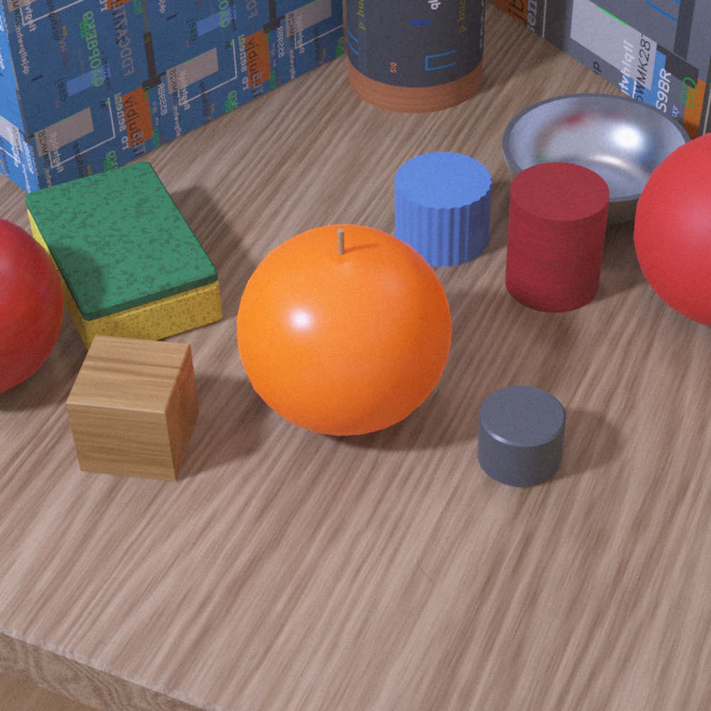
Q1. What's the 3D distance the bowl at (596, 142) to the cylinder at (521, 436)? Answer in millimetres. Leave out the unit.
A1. 211

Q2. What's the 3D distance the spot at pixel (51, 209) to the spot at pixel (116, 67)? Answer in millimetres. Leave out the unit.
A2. 80

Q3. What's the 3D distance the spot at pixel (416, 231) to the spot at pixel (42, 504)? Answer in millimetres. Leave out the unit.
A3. 198

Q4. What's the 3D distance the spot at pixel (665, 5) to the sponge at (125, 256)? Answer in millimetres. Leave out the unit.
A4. 279

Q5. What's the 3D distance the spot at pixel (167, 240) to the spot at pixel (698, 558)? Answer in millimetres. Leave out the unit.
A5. 250

